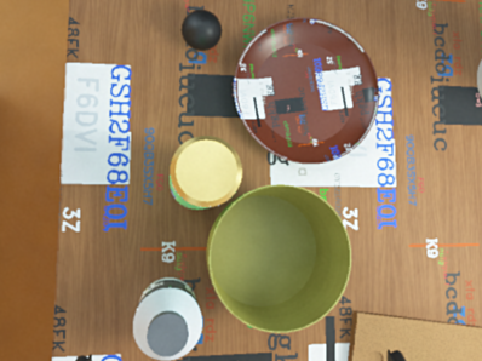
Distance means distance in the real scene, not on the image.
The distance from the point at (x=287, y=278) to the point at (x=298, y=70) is 21.1 cm.
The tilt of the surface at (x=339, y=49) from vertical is 66°.
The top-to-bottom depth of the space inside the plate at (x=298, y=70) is 1.3 cm.
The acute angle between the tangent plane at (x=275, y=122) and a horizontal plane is 1°.
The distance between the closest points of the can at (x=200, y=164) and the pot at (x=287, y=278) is 0.7 cm.
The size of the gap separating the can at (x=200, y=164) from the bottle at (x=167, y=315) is 6.8 cm.
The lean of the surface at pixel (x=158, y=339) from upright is 90°.
